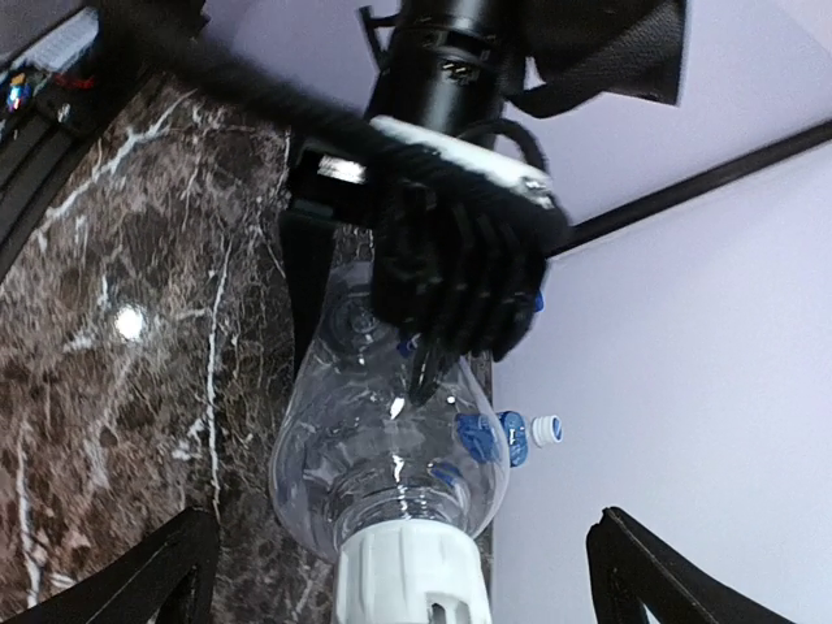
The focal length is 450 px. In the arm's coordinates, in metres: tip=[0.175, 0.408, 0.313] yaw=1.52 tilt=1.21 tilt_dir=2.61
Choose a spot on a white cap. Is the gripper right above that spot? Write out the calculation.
White cap: pixel (406, 571)
Where the gripper would land: (405, 539)
Error right in the picture ≈ -0.018 m
Error up in the picture ≈ -0.006 m
Picture right, in the arm's axes = (cos(yaw), sin(yaw)) = (cos(1.52), sin(1.52)) = (0.051, 0.999)
Picture up, in the arm's axes = (-sin(yaw), cos(yaw)) = (-0.999, 0.051)
Move = error right × picture right + error up × picture up = -0.018 × (0.051, 0.999) + (-0.006) × (-0.999, 0.051) = (0.005, -0.018) m
New position = tip + move = (0.175, 0.408) + (0.005, -0.018) = (0.180, 0.390) m
Distance to move = √(0.005² + (-0.018)²) = 0.019 m
Lined up (within 0.02 m)? 0.019 < 0.02, so yes
